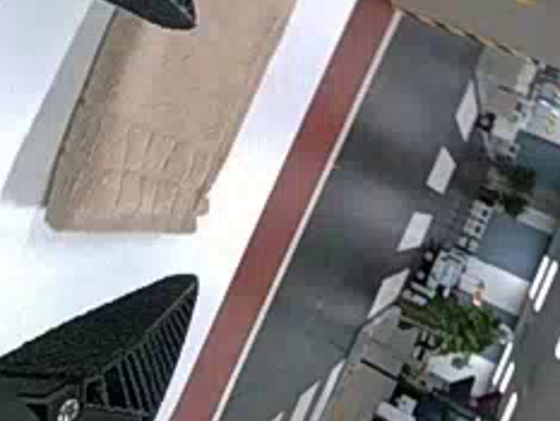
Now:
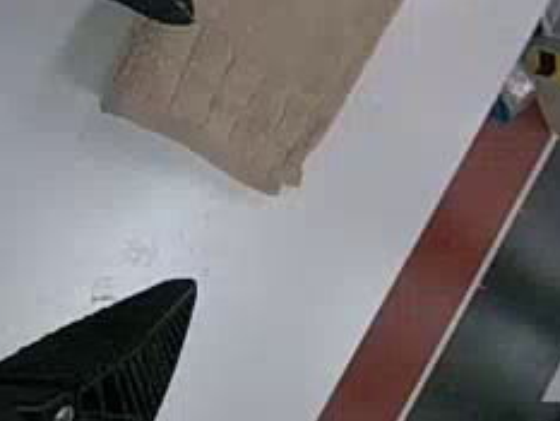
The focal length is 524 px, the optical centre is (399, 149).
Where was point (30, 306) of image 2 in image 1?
out of view
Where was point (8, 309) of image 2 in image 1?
out of view
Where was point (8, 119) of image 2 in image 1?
out of view
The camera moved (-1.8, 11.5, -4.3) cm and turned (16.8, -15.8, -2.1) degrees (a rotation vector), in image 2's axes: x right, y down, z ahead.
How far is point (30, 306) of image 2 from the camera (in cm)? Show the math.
Same point in image 1: out of view, so can't triangulate
Depth by eye ≈ 28.3 cm
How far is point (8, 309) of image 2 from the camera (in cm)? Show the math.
Same point in image 1: out of view, so can't triangulate
Depth by eye ≈ 27.4 cm
